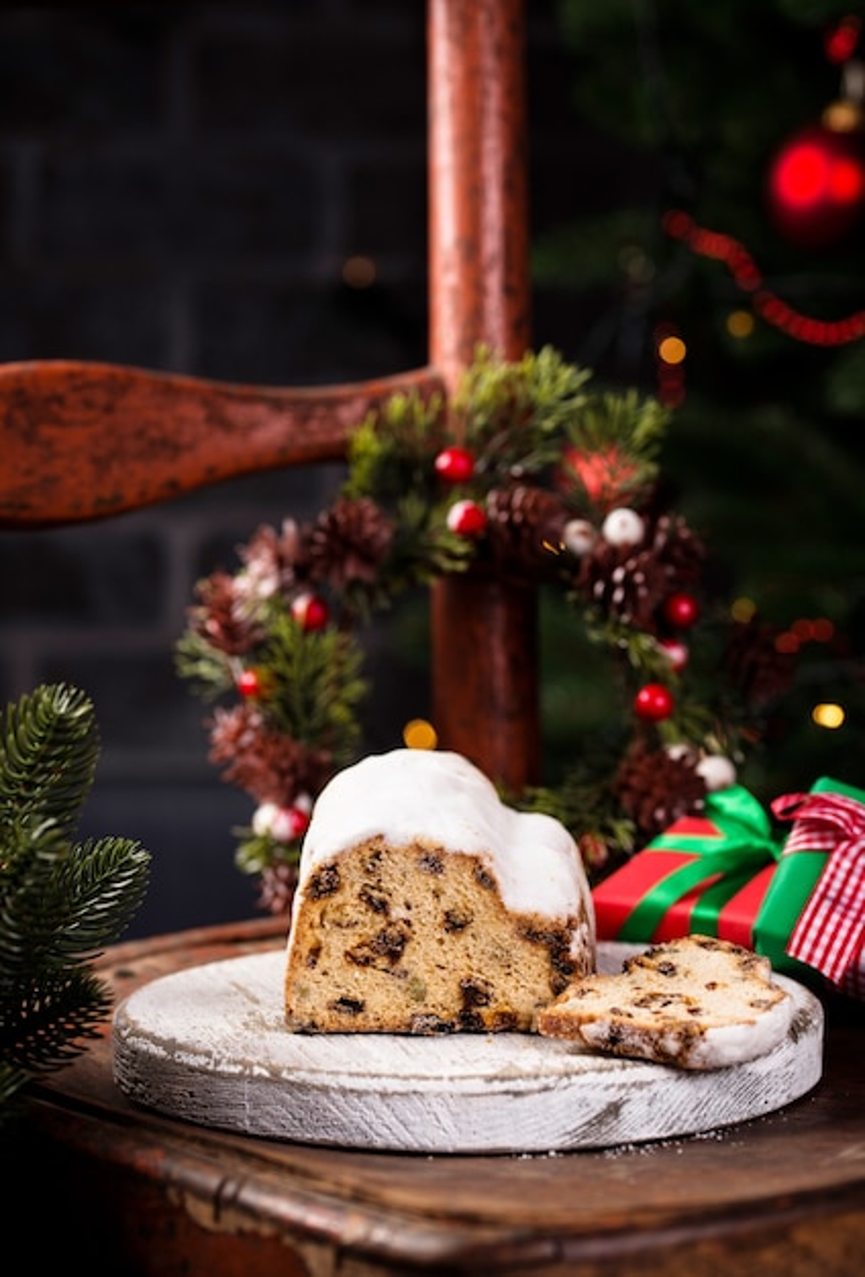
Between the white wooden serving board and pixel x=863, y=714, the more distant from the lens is pixel x=863, y=714.
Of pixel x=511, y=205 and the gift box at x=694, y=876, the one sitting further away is pixel x=511, y=205.
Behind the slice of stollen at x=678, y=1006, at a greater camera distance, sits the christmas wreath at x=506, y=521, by 24.9 cm.
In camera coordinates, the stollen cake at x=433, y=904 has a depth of 100.6 cm.
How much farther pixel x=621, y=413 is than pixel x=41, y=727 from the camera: 27.1 cm.
